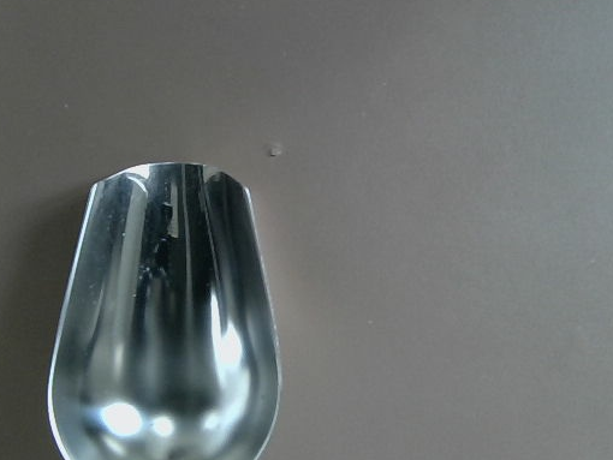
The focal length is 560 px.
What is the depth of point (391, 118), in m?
0.26
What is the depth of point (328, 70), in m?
0.26
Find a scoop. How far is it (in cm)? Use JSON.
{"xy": [164, 382], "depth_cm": 22.7}
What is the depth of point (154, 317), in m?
0.23
